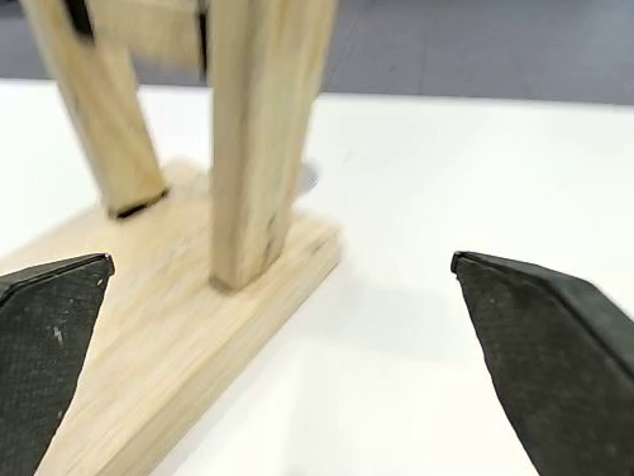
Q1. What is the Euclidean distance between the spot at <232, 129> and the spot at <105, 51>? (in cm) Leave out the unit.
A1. 10.4

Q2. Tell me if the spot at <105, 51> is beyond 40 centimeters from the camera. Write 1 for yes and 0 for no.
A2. 0

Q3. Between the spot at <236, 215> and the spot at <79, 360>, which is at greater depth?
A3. spot at <236, 215>

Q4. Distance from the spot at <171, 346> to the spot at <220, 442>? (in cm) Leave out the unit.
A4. 4.6

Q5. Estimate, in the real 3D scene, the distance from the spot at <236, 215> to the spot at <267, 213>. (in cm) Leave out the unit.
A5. 1.5

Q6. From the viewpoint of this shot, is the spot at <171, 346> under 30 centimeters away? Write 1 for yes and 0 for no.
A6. 1

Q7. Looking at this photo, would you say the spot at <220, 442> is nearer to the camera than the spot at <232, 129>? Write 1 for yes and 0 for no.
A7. 0

